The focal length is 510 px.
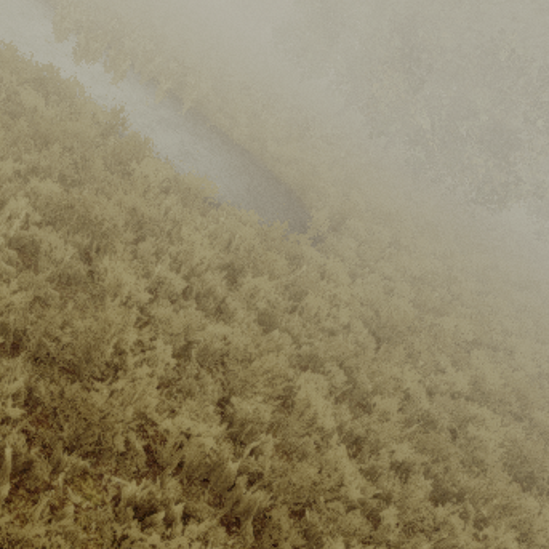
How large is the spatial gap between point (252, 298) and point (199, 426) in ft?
11.0

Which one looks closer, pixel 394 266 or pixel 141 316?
pixel 141 316

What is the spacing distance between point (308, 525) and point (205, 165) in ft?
28.2

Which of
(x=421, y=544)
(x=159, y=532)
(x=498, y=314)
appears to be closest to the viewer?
(x=159, y=532)

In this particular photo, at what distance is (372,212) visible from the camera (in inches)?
619

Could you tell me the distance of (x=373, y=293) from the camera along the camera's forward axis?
9411mm

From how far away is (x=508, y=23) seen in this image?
25783mm

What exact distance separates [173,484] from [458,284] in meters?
10.4

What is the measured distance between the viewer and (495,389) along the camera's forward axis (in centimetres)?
867

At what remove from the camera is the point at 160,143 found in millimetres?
10988

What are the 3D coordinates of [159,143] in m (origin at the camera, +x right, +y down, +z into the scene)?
(-2.51, -2.78, 10.94)

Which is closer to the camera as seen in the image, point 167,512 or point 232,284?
point 167,512

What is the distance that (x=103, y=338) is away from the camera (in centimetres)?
438

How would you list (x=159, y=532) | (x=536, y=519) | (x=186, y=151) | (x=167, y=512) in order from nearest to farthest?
1. (x=159, y=532)
2. (x=167, y=512)
3. (x=536, y=519)
4. (x=186, y=151)

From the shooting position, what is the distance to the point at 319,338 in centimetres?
708

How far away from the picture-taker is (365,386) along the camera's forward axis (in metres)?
6.66

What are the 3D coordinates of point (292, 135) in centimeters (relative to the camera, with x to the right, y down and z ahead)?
(48, -447, 1713)

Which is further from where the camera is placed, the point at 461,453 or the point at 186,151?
the point at 186,151

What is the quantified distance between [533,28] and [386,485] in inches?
947

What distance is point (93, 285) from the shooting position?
18.3 ft

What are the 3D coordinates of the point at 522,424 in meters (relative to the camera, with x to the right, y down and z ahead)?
(3.89, 2.42, 8.53)

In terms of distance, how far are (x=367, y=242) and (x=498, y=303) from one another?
414 cm

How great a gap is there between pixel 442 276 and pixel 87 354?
36.4 feet
